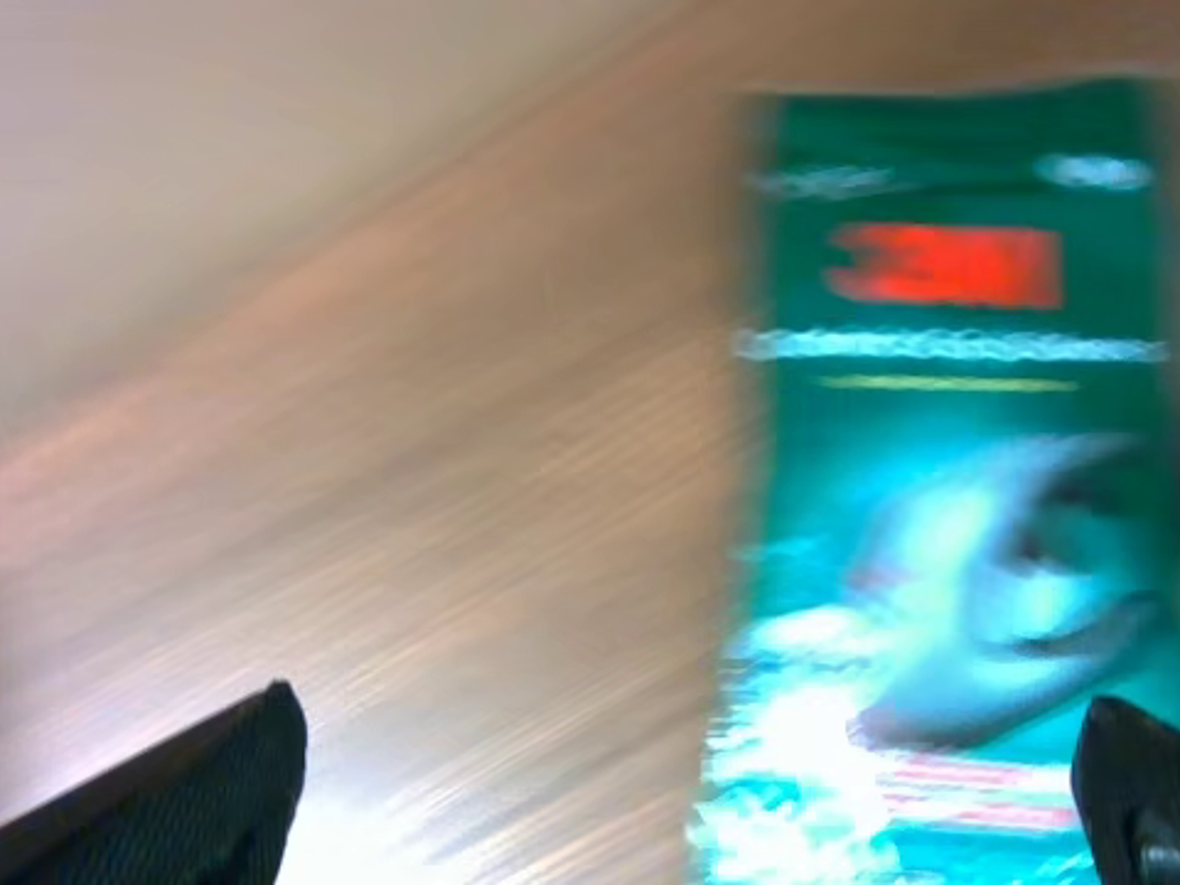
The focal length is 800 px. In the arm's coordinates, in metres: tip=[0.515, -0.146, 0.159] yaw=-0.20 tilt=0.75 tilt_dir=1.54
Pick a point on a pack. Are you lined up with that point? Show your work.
Pack: pixel (957, 561)
Spot straight below the gripper: (768, 710)
Gap right in the picture ≈ 0.058 m
Gap up in the picture ≈ 0.044 m
Picture right, in the arm's axes = (cos(yaw), sin(yaw)) = (cos(-0.20), sin(-0.20)) = (0.980, -0.199)
Picture up, in the arm's axes = (-sin(yaw), cos(yaw)) = (0.199, 0.980)
Move = gap right × picture right + gap up × picture up = 0.058 × (0.980, -0.199) + 0.044 × (0.199, 0.980) = (0.066, 0.032) m
New position = tip + move = (0.515, -0.146) + (0.066, 0.032) = (0.581, -0.114) m
Distance to move = √(0.066² + 0.032²) = 0.073 m
Lined up (within 0.02 m)? 0.073 ≥ 0.02, so no
